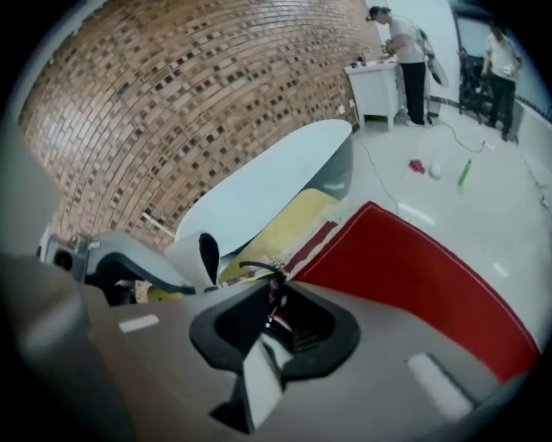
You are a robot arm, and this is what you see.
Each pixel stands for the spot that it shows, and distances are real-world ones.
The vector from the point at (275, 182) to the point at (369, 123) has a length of 1.865 meters.
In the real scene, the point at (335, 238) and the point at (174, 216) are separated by 1.062 meters, point to point.
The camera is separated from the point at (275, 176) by 0.662 meters.
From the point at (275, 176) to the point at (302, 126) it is 0.736 meters.
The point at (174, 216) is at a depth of 0.798 meters.
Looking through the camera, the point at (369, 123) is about 1.367 meters away.
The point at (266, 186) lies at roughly 0.643 meters from the camera.
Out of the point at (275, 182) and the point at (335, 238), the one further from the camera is the point at (275, 182).
